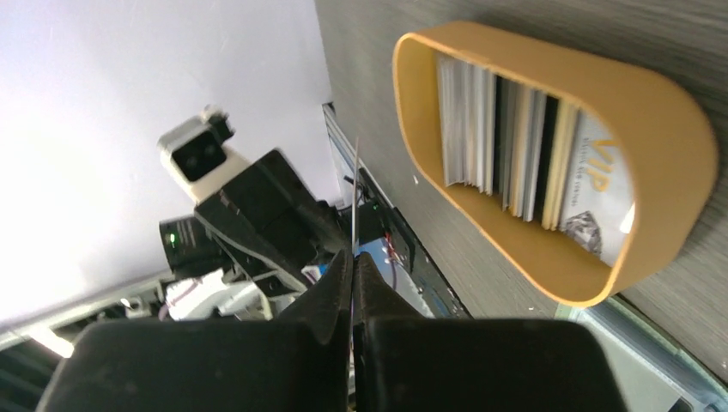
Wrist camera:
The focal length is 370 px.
Between the spot at pixel <344, 174> and the spot at pixel <691, 33>, the nearer to the camera turns out to be the spot at pixel <691, 33>.
Of the spot at pixel <77, 178> and the spot at pixel <659, 78>, the one with the larger depth is the spot at pixel <77, 178>.
Between the spot at pixel <545, 344> and the spot at pixel <140, 69>, the object deeper in the scene is the spot at pixel <140, 69>.
